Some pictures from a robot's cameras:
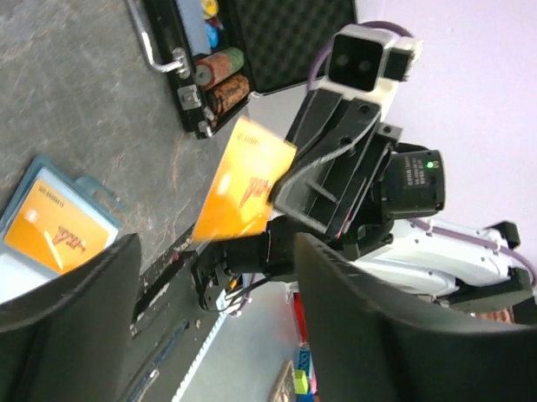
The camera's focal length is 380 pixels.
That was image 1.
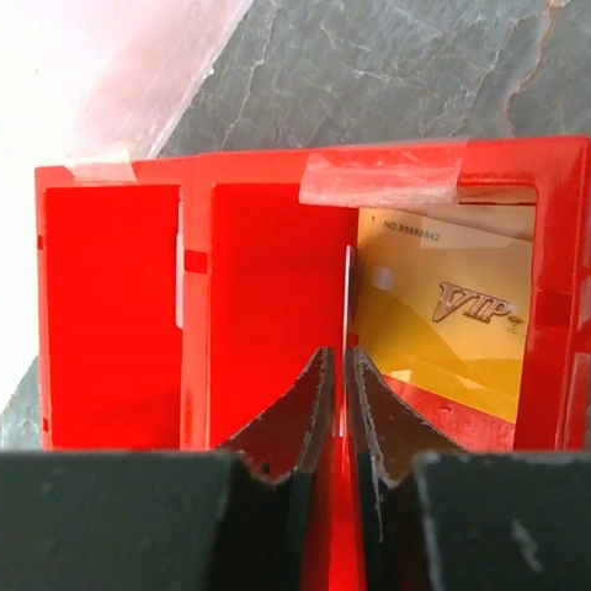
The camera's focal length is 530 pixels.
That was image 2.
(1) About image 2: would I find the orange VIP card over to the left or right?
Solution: right
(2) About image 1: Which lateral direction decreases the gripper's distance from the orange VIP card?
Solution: left
